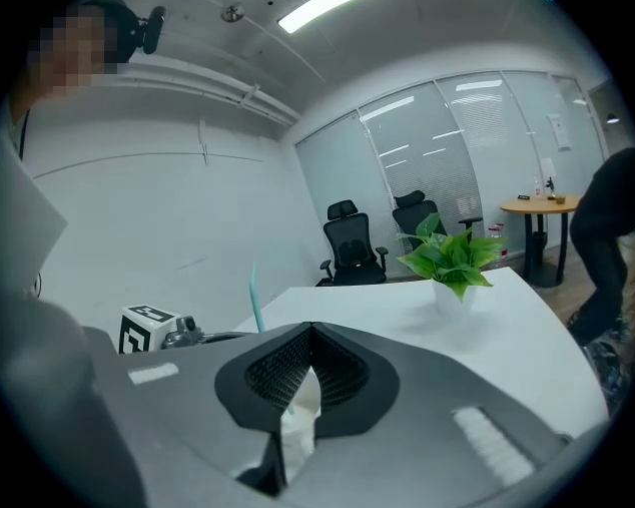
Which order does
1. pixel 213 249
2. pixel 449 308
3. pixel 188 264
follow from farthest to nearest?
pixel 213 249
pixel 188 264
pixel 449 308

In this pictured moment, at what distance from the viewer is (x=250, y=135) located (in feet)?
5.558

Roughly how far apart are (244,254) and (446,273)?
63.07 inches

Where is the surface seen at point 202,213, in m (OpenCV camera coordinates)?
(-1.059, -0.363, 1.171)

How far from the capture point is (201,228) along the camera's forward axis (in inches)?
45.38

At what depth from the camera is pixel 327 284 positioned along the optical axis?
8.175ft

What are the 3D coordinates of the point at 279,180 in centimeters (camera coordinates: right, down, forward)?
(-55.5, -108.1, 206.4)

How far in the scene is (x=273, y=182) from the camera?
1.963 m

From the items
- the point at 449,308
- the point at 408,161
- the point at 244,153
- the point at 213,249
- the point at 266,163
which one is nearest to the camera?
the point at 449,308

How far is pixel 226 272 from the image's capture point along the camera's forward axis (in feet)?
4.274

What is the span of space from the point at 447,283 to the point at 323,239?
2.141m

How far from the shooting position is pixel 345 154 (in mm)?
1771

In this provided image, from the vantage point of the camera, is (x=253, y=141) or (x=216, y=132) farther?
(x=253, y=141)

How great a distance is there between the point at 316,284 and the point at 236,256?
133.8cm

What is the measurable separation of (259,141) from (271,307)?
91.60 inches

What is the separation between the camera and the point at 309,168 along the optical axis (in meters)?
2.077

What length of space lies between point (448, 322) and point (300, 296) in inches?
20.63

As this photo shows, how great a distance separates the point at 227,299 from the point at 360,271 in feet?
4.331

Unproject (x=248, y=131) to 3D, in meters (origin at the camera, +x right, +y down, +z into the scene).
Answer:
(-0.977, -1.738, 1.676)

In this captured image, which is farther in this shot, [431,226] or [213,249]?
[213,249]

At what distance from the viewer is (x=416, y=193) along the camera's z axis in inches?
52.56

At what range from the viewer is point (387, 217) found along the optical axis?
179.6 cm

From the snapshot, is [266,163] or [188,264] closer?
[188,264]
